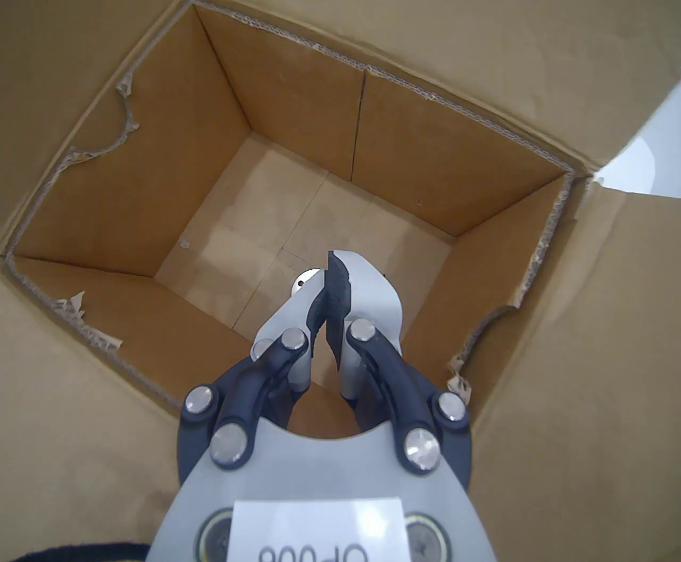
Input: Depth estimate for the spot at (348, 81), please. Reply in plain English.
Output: It's about 6.7 inches away.
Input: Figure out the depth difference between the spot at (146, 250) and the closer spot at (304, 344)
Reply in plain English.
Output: The spot at (146, 250) is 7.1 inches farther back.
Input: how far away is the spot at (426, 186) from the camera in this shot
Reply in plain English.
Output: It's roughly 9.1 inches from the lens.
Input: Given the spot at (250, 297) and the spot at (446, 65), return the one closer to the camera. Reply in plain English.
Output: the spot at (446, 65)
